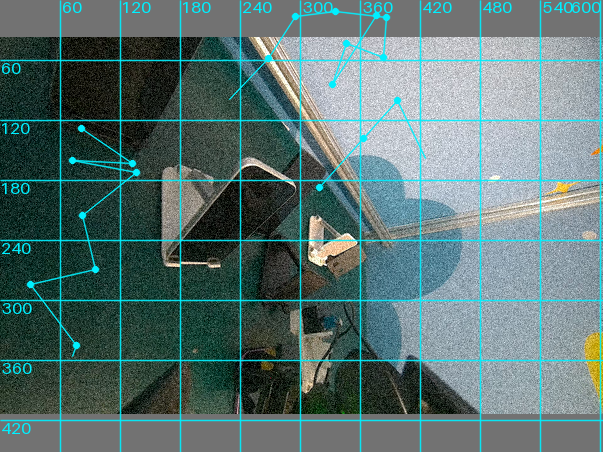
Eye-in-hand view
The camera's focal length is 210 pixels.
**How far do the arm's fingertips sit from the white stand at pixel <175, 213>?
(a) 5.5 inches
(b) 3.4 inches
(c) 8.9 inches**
c

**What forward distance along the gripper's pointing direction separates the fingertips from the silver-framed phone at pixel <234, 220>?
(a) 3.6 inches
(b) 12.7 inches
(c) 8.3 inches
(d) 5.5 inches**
d

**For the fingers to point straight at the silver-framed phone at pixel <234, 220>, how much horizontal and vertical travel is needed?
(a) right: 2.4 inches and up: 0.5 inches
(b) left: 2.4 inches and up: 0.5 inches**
b

